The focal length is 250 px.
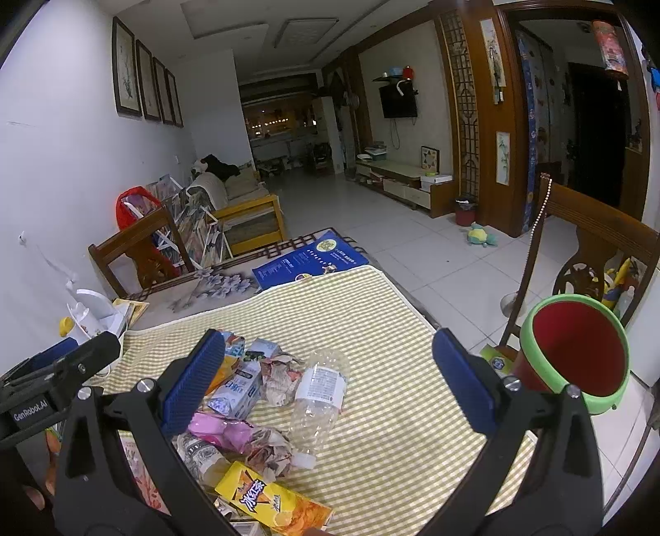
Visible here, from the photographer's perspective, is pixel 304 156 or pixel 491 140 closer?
pixel 491 140

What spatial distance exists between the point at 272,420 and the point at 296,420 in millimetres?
40

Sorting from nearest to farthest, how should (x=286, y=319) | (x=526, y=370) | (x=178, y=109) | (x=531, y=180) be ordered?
(x=526, y=370)
(x=286, y=319)
(x=531, y=180)
(x=178, y=109)

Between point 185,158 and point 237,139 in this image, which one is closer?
point 185,158

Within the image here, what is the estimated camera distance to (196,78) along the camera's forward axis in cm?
236.6

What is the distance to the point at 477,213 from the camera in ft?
7.419

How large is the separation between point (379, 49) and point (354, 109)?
4.361 ft

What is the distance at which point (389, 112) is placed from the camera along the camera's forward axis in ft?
9.869

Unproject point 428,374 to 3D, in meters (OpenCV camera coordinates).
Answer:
(0.150, 0.172, 0.328)

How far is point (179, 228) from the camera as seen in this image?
1.228 m

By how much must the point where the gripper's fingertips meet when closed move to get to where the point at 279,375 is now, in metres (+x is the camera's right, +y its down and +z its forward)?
(-0.066, 0.119, 0.179)

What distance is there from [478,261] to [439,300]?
59.3 centimetres

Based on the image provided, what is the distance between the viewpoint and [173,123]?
6.883ft

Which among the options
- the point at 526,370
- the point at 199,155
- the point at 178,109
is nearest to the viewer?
the point at 526,370

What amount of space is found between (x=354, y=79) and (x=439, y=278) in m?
3.656

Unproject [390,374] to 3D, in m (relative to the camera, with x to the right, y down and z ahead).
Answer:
(0.093, 0.174, 0.345)

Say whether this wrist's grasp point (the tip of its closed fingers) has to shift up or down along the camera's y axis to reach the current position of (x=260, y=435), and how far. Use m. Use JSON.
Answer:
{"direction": "down", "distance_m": 0.163}

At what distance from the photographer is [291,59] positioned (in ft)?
11.391

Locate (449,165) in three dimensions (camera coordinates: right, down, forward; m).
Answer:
(1.356, -1.037, 2.474)

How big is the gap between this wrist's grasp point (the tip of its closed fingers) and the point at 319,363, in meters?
0.220

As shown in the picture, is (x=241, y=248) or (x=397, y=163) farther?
(x=397, y=163)

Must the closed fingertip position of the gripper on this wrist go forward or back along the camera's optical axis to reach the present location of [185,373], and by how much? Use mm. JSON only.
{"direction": "back", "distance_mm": 54}

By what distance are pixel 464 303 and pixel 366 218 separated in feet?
5.257

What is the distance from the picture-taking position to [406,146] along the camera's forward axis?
3086 millimetres

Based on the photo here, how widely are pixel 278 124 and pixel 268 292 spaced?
5.635 meters

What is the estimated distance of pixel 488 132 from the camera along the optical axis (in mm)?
1761

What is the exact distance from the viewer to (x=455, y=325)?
1.290 meters
